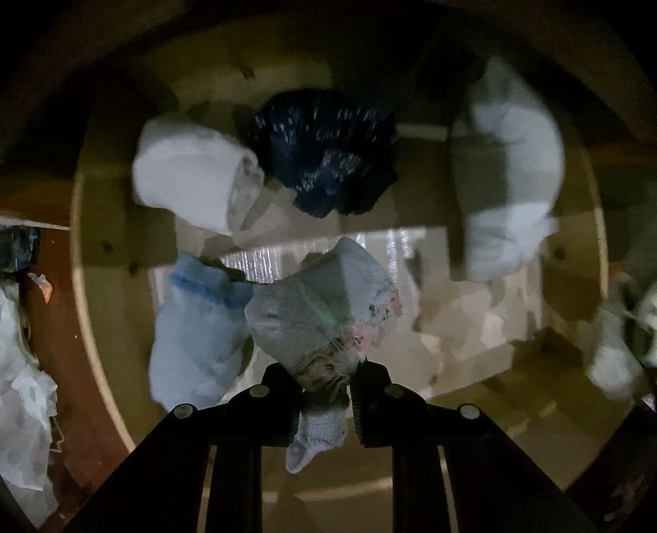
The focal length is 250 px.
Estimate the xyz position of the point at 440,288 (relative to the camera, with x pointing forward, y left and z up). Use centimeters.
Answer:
(17.5, -8.4, -0.7)

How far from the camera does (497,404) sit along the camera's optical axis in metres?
0.173

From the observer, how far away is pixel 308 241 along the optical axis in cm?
16.6

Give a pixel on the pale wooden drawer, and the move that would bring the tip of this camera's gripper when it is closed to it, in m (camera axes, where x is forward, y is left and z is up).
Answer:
[529,389], offset (0.043, -0.201, -0.075)

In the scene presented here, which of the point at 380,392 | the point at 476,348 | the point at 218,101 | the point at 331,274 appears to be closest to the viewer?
the point at 380,392

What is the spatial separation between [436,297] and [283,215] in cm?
12.4

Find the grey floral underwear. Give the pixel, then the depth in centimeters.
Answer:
(320, 311), 9.7 centimeters

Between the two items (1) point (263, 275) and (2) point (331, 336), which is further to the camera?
(1) point (263, 275)

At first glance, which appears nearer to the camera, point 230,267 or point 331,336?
point 331,336

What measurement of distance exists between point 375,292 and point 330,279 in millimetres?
19

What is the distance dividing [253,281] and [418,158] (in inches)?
5.99

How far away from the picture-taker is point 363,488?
0.136m

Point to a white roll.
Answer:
(193, 176)

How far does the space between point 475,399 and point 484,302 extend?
0.293 feet

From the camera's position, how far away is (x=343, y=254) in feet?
0.359

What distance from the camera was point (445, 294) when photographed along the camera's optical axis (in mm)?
176

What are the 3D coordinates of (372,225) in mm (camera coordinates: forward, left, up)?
(170, -31, 37)

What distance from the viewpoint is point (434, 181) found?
0.171m

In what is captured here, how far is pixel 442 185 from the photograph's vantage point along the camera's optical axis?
0.171m

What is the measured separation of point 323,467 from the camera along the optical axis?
0.518 feet
